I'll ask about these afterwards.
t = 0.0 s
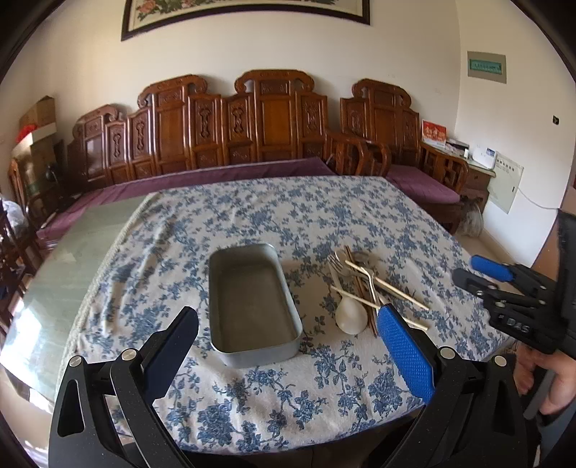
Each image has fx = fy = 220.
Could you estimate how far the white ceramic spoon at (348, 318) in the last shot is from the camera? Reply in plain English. The camera is separated from the white ceramic spoon at (348, 318) in the last shot by 0.32 metres.
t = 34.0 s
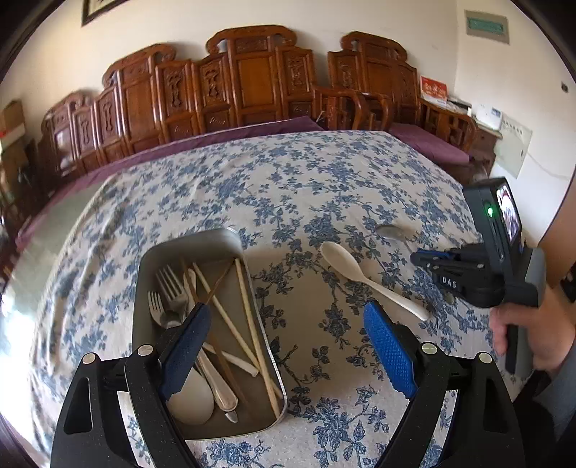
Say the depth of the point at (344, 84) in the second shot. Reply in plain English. The point at (344, 84) in the second shot is at a depth of 1.08 metres.
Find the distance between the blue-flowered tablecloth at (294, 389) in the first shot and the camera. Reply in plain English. From the lens, the blue-flowered tablecloth at (294, 389) in the first shot is about 0.25 metres away.
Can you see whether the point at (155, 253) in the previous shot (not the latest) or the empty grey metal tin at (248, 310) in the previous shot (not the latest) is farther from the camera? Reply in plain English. Of the pair the point at (155, 253) in the previous shot (not the latest) and the empty grey metal tin at (248, 310) in the previous shot (not the latest), the one farther out is the point at (155, 253) in the previous shot (not the latest).
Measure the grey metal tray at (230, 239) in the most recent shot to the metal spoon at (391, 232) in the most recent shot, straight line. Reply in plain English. The metal spoon at (391, 232) in the most recent shot lies at a distance from the grey metal tray at (230, 239) in the most recent shot of about 0.23 metres.
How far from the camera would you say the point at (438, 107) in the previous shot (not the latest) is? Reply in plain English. The point at (438, 107) in the previous shot (not the latest) has a depth from the camera of 1.33 metres.
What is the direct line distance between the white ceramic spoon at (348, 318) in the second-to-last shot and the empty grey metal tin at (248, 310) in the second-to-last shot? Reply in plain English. distance from the white ceramic spoon at (348, 318) in the second-to-last shot to the empty grey metal tin at (248, 310) in the second-to-last shot is roughly 0.16 metres
